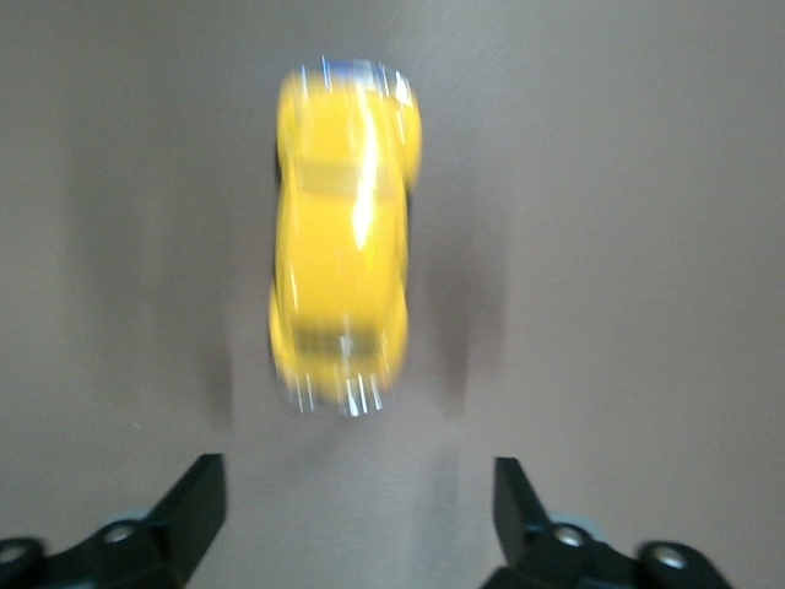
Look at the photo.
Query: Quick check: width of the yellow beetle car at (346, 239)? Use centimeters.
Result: around 4.0 cm
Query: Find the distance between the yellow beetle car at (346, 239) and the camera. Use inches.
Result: around 5.4 in
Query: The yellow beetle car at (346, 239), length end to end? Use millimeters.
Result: around 122 mm
